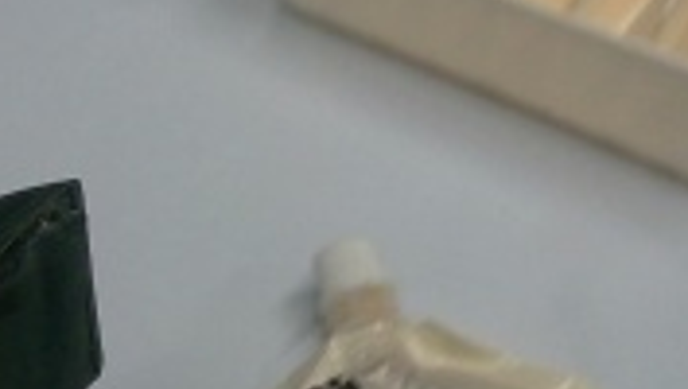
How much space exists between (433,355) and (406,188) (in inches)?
2.97

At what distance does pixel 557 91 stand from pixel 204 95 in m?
0.13

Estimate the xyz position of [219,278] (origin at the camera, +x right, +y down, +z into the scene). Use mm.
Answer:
(-36, 25, 252)

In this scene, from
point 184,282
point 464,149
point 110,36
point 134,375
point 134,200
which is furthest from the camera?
point 110,36

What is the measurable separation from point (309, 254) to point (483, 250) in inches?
2.18

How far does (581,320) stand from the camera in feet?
0.81

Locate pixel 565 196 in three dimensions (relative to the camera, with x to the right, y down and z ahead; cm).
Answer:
(7.7, 0.1, 28.5)

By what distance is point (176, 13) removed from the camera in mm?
351

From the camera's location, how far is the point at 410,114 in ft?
1.02

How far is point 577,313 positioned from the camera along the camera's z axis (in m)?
0.25

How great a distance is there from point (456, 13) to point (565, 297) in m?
0.11

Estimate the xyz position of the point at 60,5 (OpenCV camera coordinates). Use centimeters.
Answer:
(-11.4, -7.6, 34.9)

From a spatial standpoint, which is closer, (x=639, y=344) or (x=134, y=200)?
(x=639, y=344)

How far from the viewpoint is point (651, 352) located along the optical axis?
9.45 inches

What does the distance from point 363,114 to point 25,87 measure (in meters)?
0.12

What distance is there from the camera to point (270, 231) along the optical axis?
266mm

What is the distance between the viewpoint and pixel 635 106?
27.8cm

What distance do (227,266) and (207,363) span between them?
34 mm

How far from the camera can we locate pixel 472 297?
251 millimetres

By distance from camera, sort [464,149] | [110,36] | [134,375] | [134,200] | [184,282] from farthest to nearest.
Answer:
[110,36] > [464,149] > [134,200] > [184,282] > [134,375]

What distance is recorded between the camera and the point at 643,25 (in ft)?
0.91

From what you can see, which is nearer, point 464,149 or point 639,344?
point 639,344
